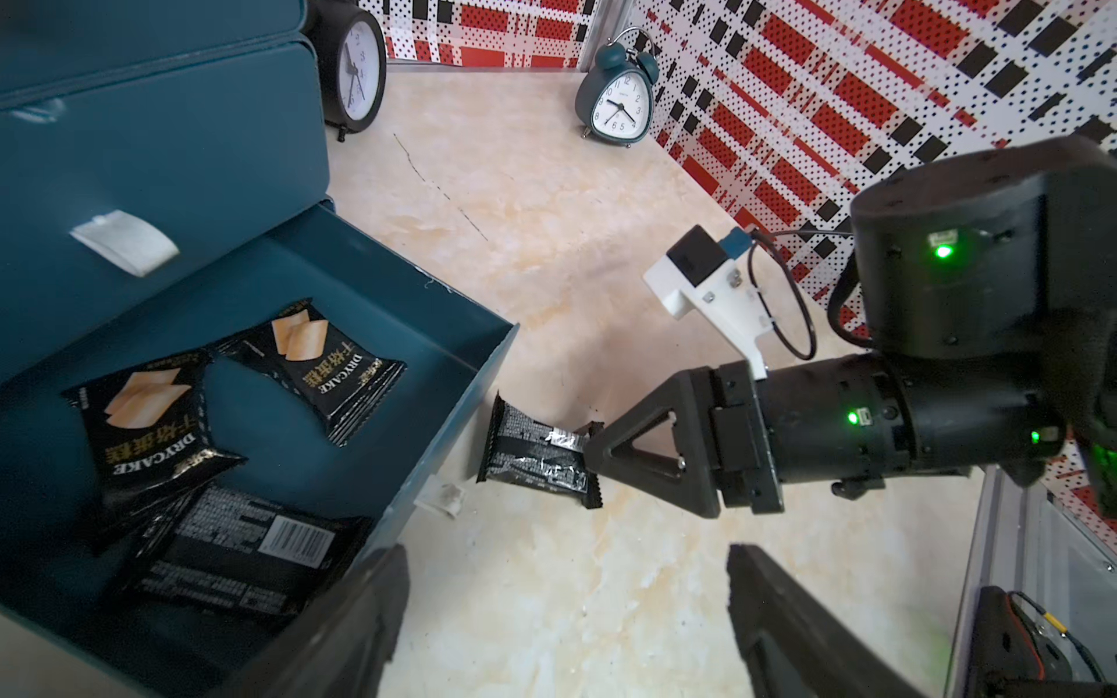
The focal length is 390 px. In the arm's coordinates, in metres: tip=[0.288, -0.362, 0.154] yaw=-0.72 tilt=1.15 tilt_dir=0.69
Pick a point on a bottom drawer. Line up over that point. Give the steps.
Bottom drawer: at (176, 648)
Spot straight below the gripper: (471, 619)
Offset right in the image ~ -0.118 m
Offset up in the image ~ -0.012 m
Image right, in the arm's axes = (cos(yaw), sin(yaw)) = (cos(-0.72), sin(-0.72)) = (0.752, -0.659)
Image up, in the arm's axes = (-sin(yaw), cos(yaw)) = (0.659, 0.752)
Move = offset right * image right + offset up * image up = -0.118 * (0.752, -0.659) + (-0.012) * (0.659, 0.752) = (-0.097, 0.069) m
New position = tip + move = (0.288, -0.362) + (-0.097, 0.069) = (0.191, -0.293) m
Length of the move = sqrt((-0.097)**2 + 0.069**2) = 0.119 m
Lined up already (within 0.02 m)? 0.119 >= 0.02, so no
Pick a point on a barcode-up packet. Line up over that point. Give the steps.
Barcode-up packet: at (234, 554)
Spot straight below the gripper: (471, 619)
Offset right in the image ~ -0.109 m
Offset up in the image ~ 0.019 m
Image right, in the arm's axes = (cos(yaw), sin(yaw)) = (cos(-0.72), sin(-0.72)) = (0.752, -0.659)
Image up, in the arm's axes = (-sin(yaw), cos(yaw)) = (0.659, 0.752)
Move = offset right * image right + offset up * image up = -0.109 * (0.752, -0.659) + 0.019 * (0.659, 0.752) = (-0.069, 0.086) m
New position = tip + move = (0.288, -0.362) + (-0.069, 0.086) = (0.219, -0.276) m
Length of the move = sqrt((-0.069)**2 + 0.086**2) = 0.110 m
Lined up already (within 0.02 m)? 0.110 >= 0.02, so no
